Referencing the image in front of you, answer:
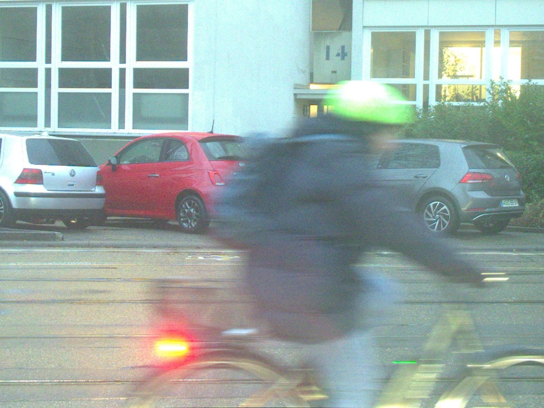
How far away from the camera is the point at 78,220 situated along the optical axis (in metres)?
17.3

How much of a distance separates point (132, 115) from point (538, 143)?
8663mm

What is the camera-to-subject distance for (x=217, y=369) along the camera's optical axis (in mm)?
3885

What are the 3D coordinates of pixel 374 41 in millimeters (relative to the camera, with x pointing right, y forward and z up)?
(2708, 30772, 4259)

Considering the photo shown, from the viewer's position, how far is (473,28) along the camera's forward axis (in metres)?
29.9

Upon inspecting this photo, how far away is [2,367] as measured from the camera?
7134 millimetres

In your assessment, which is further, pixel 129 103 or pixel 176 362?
pixel 129 103

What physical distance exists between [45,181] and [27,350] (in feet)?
28.2

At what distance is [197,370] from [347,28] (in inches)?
1290

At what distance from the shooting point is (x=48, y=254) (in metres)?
14.0

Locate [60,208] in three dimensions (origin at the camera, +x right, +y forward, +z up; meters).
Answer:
(-2.97, 16.29, -0.07)

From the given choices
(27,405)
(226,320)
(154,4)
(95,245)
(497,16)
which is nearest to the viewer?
(226,320)

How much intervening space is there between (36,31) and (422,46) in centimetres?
1274

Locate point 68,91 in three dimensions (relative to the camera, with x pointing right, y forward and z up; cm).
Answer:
(-454, 2590, 249)

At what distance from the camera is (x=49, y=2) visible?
2593 cm

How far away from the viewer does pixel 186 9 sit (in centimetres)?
2752

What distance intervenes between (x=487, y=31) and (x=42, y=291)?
842 inches

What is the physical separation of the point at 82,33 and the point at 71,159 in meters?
14.4

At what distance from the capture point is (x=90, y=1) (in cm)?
2560

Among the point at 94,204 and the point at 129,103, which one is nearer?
the point at 94,204

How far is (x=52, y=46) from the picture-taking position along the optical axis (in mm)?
25951

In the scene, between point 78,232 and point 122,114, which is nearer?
point 78,232

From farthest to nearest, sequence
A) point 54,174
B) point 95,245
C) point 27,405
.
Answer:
1. point 54,174
2. point 95,245
3. point 27,405
